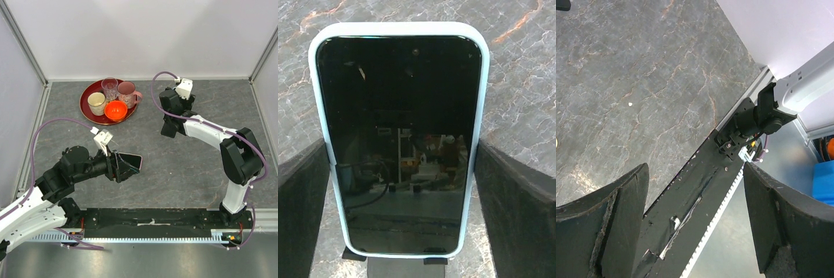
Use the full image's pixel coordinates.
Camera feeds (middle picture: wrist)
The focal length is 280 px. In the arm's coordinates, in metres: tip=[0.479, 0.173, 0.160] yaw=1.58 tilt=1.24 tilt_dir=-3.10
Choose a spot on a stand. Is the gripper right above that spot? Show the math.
Stand: at (397, 265)
Going straight down, the gripper lands at: (402, 145)
Gap right in the image ≈ -0.021 m
Gap up in the image ≈ -0.077 m
Image right, in the arm's axes = (cos(yaw), sin(yaw)) = (cos(1.58), sin(1.58)) = (-0.009, 1.000)
Image up, in the arm's axes = (-sin(yaw), cos(yaw)) = (-1.000, -0.009)
Move = gap right * image right + gap up * image up = -0.021 * (-0.009, 1.000) + (-0.077) * (-1.000, -0.009) = (0.077, -0.020) m
New position = tip + move = (0.479, 0.173) + (0.077, -0.020) = (0.556, 0.153) m
Distance to move = sqrt(0.077^2 + (-0.020)^2) = 0.080 m
Lined up (within 0.02 m)? 0.080 >= 0.02, so no
